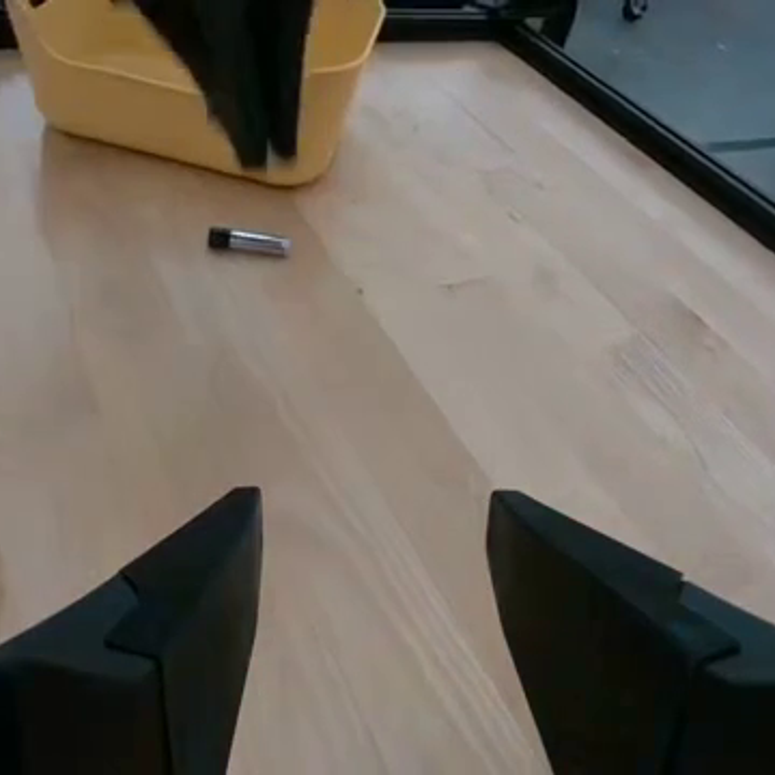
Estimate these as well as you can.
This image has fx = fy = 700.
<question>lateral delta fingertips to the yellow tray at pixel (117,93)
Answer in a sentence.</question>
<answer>The side-to-side move that centers the gripper on the yellow tray is 11.8 cm to the left.</answer>
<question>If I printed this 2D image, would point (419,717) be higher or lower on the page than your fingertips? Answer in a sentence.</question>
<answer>Point (419,717) is lower in the 2D image.</answer>
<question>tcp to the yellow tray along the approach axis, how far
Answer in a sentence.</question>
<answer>The along-axis distance from the fingertips to the yellow tray works out to 31.2 cm.</answer>
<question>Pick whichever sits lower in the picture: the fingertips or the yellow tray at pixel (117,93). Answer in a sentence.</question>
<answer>In the picture, the fingertips appear lower than the yellow tray at pixel (117,93).</answer>
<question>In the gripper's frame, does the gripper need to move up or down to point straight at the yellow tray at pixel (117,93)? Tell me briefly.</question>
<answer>Move up.</answer>
